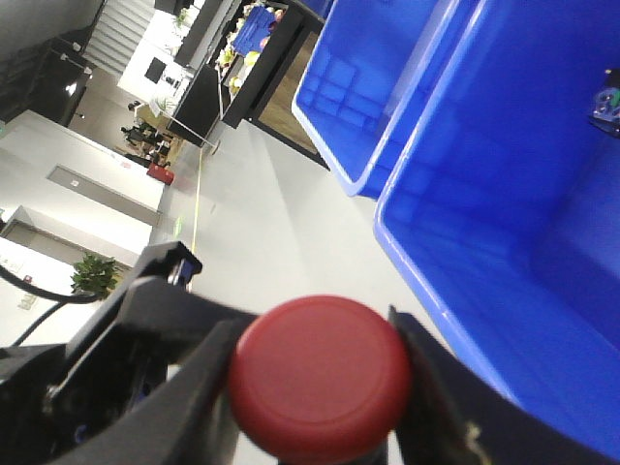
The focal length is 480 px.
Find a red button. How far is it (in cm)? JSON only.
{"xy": [320, 379], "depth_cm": 9.1}
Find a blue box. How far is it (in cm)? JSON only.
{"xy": [504, 243], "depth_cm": 44.2}
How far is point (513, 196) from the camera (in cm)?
42.3
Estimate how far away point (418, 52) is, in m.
0.808
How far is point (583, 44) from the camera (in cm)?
37.4
